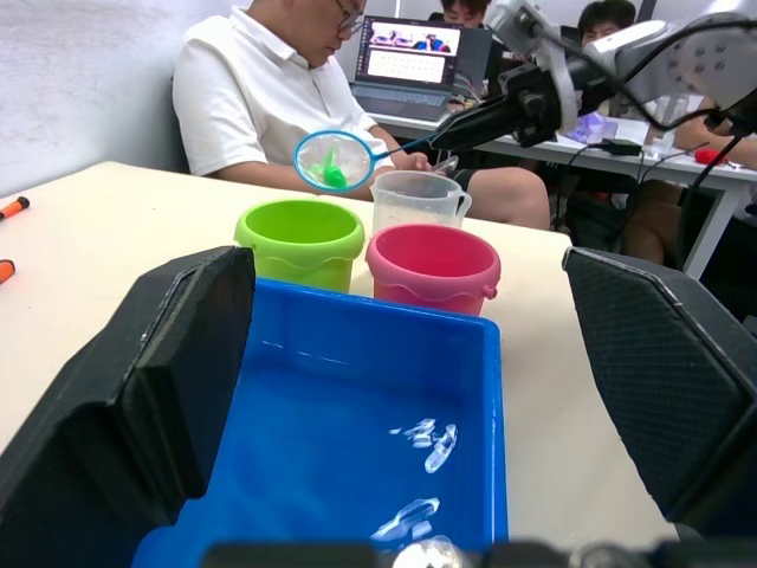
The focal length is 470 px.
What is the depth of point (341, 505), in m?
0.26
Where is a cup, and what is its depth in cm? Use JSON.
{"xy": [398, 206], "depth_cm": 43.9}
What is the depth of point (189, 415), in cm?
6.5
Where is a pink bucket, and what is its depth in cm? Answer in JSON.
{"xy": [440, 266], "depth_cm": 43.4}
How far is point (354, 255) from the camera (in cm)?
39.7
